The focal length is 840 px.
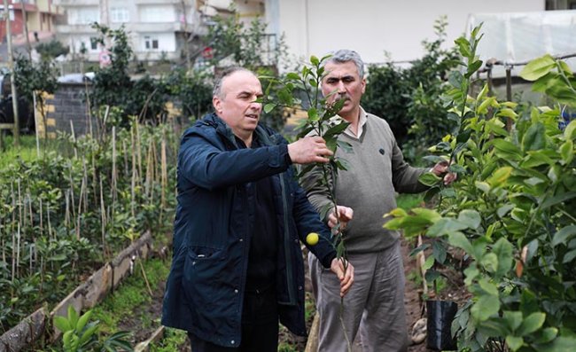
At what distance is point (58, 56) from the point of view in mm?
30484

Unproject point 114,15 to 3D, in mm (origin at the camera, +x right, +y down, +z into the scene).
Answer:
(-9277, -8589, 45000)

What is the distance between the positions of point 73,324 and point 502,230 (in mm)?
1952

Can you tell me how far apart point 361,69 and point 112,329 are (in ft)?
9.41

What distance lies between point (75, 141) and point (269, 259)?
545 cm

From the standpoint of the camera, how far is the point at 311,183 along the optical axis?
4371mm

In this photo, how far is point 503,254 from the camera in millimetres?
1760

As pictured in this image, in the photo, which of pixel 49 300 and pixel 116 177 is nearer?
pixel 49 300

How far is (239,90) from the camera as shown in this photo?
3709 millimetres

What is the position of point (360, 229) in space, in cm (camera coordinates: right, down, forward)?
(37, 27, 430)

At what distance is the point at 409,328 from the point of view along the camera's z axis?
6164 mm

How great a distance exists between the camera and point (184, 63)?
17875mm

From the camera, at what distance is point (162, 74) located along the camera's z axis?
1560cm

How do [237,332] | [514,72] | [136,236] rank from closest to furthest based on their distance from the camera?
[237,332], [136,236], [514,72]

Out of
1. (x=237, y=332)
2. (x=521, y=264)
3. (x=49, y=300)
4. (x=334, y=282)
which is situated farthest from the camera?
(x=49, y=300)

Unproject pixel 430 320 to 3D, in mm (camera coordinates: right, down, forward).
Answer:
(843, 856, 4980)

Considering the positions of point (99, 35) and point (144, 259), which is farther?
point (99, 35)

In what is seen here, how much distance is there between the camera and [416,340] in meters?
5.74

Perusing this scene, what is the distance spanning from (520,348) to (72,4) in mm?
41696

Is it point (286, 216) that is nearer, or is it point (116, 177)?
point (286, 216)

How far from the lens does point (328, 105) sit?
3.17 metres

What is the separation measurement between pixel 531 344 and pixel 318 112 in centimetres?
157

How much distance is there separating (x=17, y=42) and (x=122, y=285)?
3466 cm
